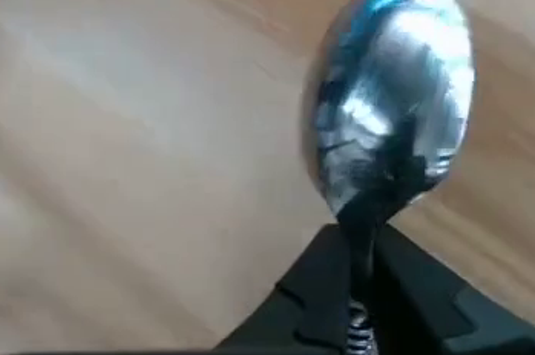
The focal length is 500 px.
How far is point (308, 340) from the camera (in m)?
0.06
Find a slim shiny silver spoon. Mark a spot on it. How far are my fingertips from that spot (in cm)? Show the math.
Where the fingertips would meet: at (359, 245), depth ≈ 10.9 cm
Slim shiny silver spoon: at (396, 74), depth ≈ 9.4 cm
Ahead = object depth − fingertip depth = 9.4 − 10.9 = -1.5 cm
Right of the fingertips ≈ 0.6 cm
Down from the fingertips ≈ -3.5 cm
Straight-line distance = √(ahead² + right² + down²) = √((-1.5)² + 0.6² + (-3.5)²) = 3.9 cm
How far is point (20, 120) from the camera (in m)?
0.17
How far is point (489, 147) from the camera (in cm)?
13.0
